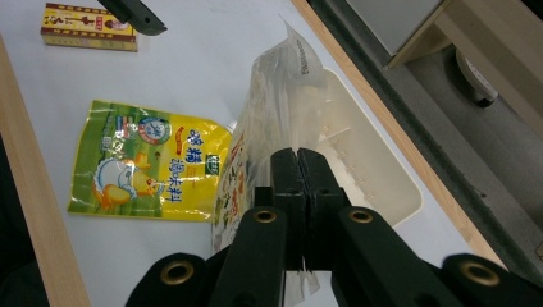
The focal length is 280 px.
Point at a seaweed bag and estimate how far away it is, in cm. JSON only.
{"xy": [151, 152], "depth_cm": 35.2}
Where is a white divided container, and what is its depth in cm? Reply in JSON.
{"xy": [372, 175], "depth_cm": 40.8}
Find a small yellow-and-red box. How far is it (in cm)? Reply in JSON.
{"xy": [82, 27], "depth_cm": 40.2}
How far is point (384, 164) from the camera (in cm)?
38.4
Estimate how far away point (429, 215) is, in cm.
45.1
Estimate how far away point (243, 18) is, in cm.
53.5
